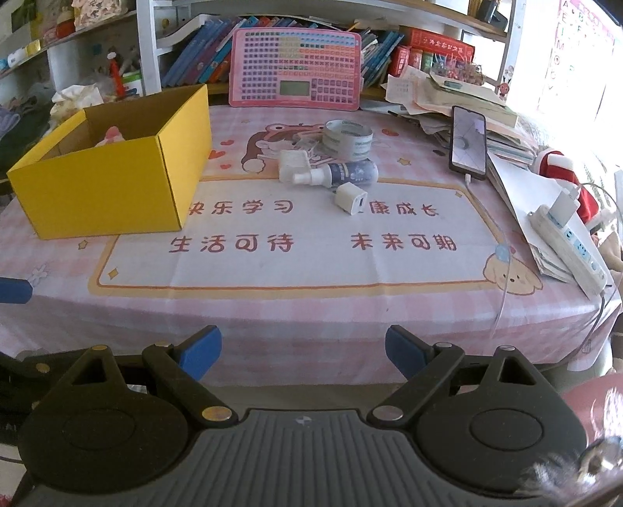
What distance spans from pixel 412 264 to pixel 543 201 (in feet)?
1.242

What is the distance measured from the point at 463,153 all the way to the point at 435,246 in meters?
0.253

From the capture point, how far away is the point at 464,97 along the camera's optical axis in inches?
18.29

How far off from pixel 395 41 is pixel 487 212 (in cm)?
55.1

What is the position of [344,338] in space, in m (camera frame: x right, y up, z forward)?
(0.038, -0.073, 0.256)

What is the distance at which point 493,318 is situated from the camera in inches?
9.94

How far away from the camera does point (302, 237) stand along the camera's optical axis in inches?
12.41

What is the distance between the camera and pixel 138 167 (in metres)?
0.244

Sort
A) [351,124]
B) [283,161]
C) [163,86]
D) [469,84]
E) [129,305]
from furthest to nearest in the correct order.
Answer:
[163,86]
[469,84]
[351,124]
[283,161]
[129,305]

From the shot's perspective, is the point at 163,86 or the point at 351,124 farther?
the point at 163,86

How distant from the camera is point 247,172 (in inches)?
15.88

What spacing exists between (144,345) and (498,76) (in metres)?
0.975

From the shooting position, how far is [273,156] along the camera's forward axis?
1.459 ft

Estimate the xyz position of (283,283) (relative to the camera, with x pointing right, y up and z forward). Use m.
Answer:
(-0.018, -0.023, 0.270)

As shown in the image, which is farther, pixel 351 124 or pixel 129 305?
pixel 351 124

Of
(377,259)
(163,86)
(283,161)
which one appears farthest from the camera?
(163,86)

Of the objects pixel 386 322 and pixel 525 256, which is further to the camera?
pixel 525 256

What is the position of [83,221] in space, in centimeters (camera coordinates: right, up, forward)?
(-26.9, 4.6, 27.9)

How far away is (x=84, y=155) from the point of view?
220 millimetres

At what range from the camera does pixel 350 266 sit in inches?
11.41

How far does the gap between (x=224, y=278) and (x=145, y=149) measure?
5.83 inches

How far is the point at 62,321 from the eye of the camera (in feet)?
0.819

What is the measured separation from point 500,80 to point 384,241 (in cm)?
69.4
